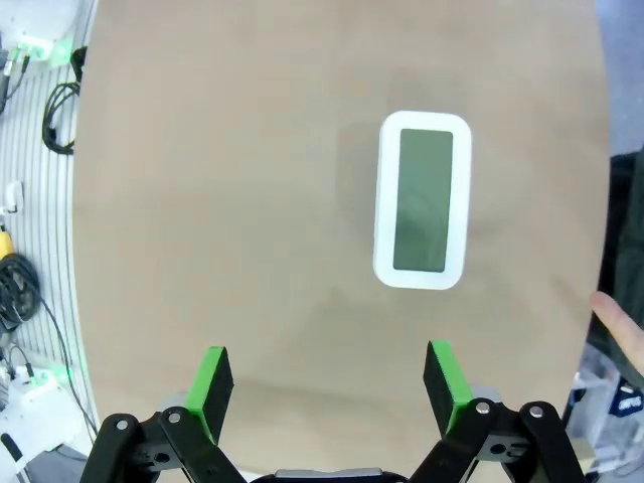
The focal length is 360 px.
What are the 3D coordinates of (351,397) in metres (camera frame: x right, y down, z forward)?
(0.029, 0.150, 0.349)

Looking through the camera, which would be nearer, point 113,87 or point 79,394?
point 113,87

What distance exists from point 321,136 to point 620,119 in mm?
1417

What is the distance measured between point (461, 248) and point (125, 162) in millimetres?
350

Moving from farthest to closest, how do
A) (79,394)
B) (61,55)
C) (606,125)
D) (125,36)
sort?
(79,394), (61,55), (125,36), (606,125)

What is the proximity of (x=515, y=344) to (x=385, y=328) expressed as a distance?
0.431 ft

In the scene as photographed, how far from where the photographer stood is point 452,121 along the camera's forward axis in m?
0.25

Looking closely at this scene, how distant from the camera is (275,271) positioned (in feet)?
1.13

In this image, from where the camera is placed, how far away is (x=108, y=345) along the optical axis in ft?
1.30

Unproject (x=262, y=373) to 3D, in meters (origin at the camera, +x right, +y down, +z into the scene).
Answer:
(-0.064, 0.129, 0.362)

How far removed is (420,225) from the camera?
27.1cm

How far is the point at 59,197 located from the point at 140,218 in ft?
1.11

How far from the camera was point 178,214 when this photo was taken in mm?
354

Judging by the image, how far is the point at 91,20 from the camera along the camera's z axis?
1.586 ft

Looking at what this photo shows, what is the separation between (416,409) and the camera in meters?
0.34

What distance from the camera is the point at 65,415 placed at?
56.7cm

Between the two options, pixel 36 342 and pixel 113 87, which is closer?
pixel 113 87

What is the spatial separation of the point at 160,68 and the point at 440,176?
0.31m

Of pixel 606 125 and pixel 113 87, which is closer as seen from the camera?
pixel 606 125

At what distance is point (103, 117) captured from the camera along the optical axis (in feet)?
1.17

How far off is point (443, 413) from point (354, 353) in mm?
237

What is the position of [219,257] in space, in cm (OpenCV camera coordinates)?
(-10.2, 0.8, 35.2)

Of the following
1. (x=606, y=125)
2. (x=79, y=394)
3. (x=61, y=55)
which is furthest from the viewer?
(x=79, y=394)
